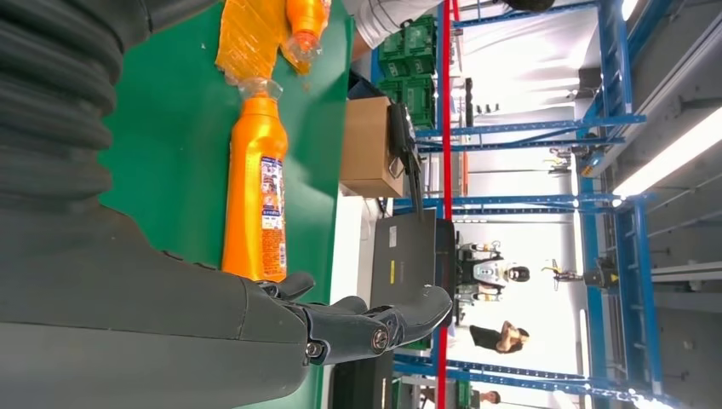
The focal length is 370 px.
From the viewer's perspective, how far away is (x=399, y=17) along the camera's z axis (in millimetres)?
961

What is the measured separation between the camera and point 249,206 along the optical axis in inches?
18.41

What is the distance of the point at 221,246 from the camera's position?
1.607 ft

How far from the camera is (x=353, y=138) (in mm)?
891

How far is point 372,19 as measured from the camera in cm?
97.0

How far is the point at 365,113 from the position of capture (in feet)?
2.92

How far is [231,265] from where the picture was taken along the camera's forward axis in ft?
1.52
